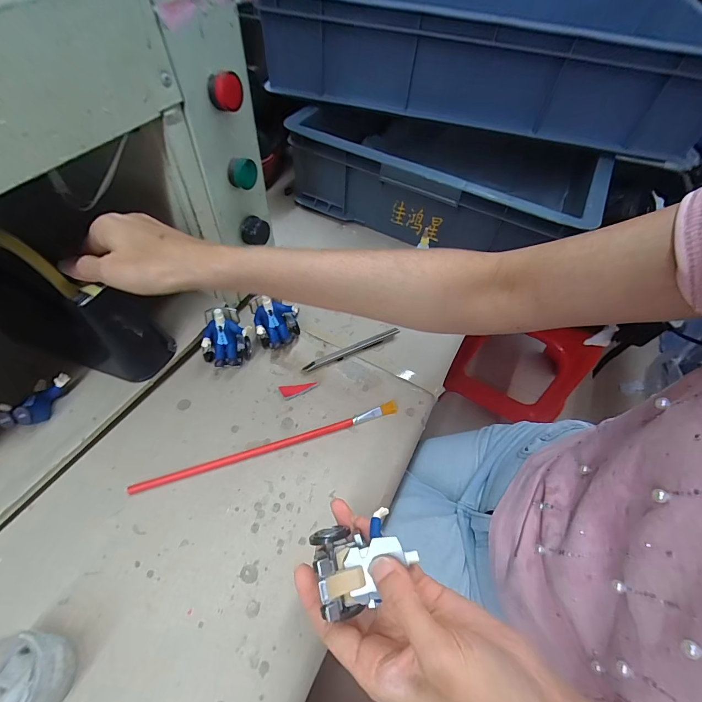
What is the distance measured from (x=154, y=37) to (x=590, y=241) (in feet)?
1.05

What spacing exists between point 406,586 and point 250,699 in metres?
0.16

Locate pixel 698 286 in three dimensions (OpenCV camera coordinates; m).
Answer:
(0.182, -0.034, 0.190)

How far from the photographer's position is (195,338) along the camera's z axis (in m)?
0.40

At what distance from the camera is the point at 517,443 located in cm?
49.0

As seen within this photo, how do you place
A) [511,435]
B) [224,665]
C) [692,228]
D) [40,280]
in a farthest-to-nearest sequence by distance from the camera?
[511,435] > [40,280] > [224,665] > [692,228]

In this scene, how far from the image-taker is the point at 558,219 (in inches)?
15.96

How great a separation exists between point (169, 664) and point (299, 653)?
94mm

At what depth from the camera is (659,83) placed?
42.2 centimetres

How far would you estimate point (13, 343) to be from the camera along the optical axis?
388mm

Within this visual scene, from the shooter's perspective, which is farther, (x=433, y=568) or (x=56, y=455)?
(x=433, y=568)

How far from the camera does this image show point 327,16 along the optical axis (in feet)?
1.49

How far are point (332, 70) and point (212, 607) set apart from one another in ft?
2.17

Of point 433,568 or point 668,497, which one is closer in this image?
point 668,497

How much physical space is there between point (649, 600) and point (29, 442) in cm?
49.4

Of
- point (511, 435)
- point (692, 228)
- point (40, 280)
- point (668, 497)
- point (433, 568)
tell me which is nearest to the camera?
point (692, 228)

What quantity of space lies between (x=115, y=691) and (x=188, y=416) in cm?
20.8

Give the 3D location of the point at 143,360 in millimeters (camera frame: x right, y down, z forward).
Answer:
(-203, 9, 354)

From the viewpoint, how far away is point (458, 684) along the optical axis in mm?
174

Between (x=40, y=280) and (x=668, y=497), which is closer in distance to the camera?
(x=668, y=497)

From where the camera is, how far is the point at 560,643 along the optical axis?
1.012ft

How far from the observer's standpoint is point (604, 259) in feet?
0.72

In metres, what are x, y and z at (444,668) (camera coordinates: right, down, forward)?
(0.046, 0.154, 0.176)
